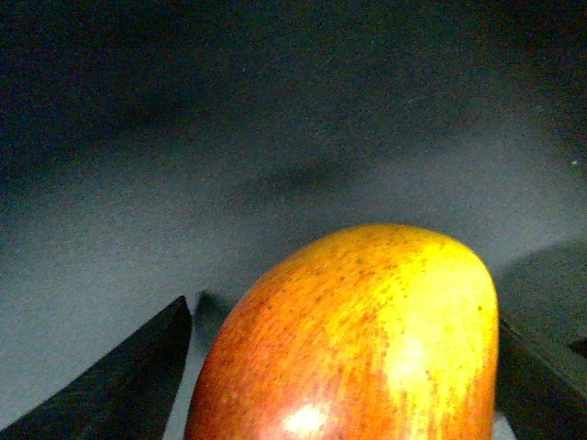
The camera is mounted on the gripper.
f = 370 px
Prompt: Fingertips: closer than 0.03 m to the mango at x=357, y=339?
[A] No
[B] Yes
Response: [A]

